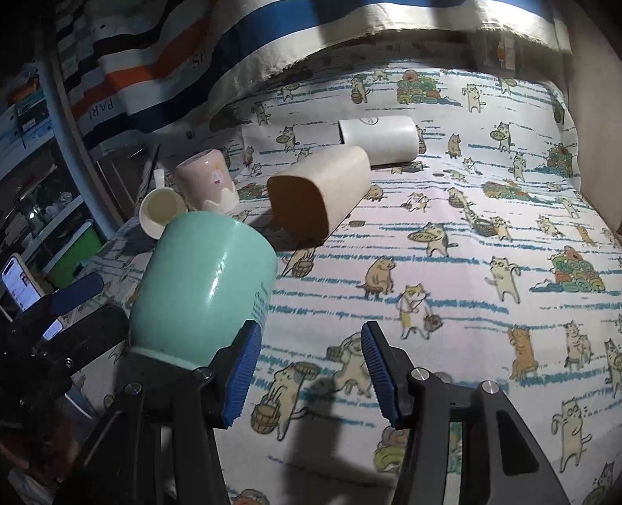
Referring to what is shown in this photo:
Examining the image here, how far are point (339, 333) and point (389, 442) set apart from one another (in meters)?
0.081

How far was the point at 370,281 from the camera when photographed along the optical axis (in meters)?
0.188

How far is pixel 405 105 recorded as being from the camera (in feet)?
1.106

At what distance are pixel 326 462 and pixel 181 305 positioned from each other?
0.115 metres

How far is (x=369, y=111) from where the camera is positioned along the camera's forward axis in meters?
0.367

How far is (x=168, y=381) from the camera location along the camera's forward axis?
155 mm

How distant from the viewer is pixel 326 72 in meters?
0.400

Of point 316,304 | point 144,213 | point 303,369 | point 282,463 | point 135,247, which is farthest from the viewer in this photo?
point 135,247

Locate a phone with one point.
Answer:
(18, 289)

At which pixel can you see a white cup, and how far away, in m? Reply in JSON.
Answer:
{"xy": [379, 140], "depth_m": 0.310}

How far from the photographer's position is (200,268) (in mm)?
124

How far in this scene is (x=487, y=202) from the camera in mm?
235

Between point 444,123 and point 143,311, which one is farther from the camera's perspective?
point 444,123

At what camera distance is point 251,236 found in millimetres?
153

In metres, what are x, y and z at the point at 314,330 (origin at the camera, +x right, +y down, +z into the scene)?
(0.002, 0.055, 0.167)

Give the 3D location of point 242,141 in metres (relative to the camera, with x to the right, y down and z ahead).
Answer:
(-0.143, -0.235, 0.468)

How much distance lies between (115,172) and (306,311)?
1.554 m

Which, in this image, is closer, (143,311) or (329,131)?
(143,311)

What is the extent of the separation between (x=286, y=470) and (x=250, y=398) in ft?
0.180
